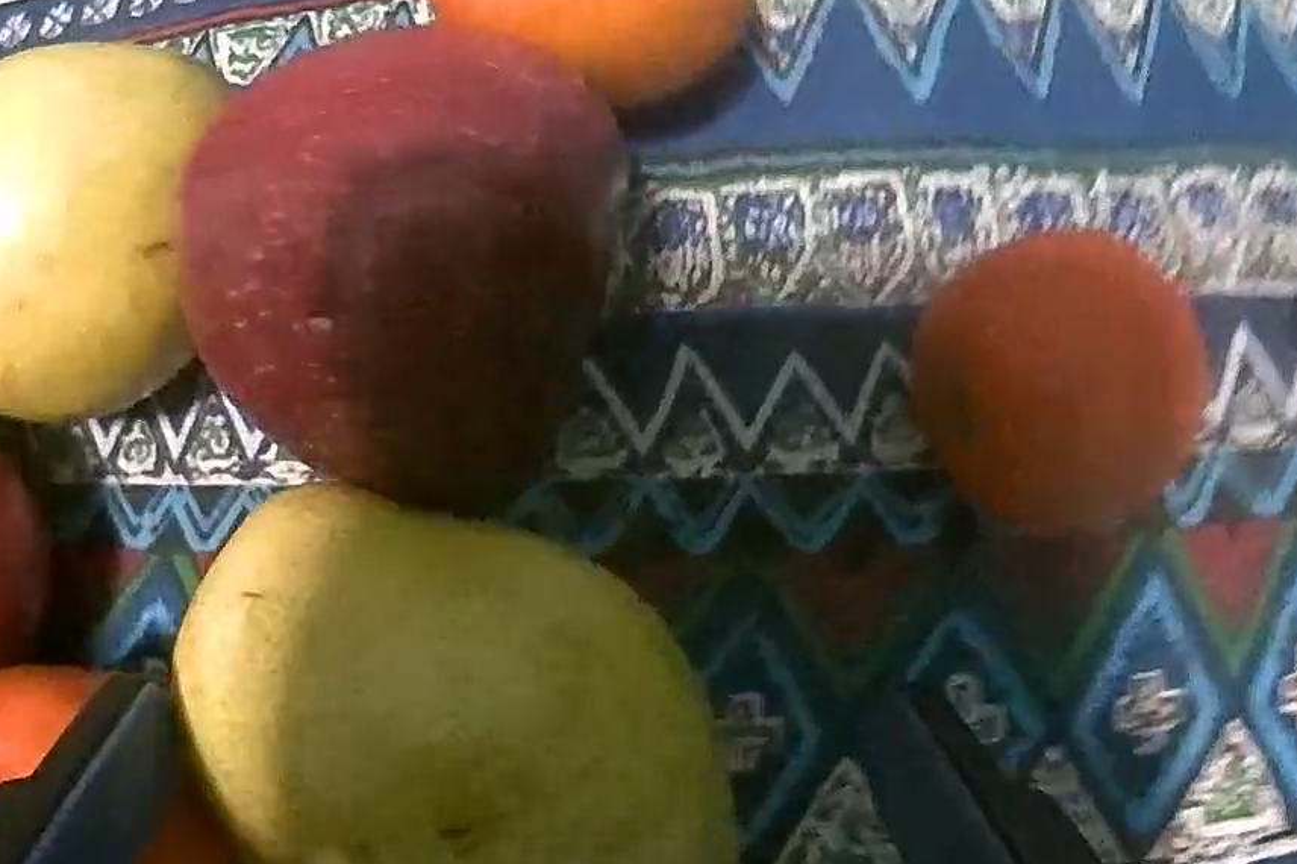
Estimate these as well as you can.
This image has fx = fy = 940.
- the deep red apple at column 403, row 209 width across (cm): 5
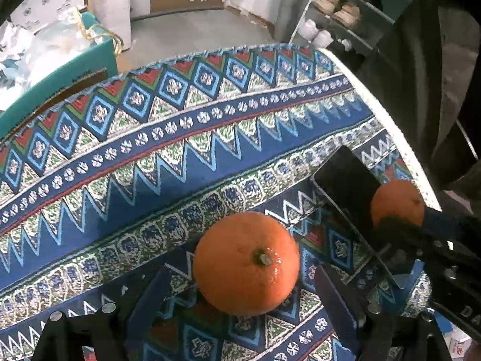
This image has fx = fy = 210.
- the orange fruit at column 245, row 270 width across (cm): 6
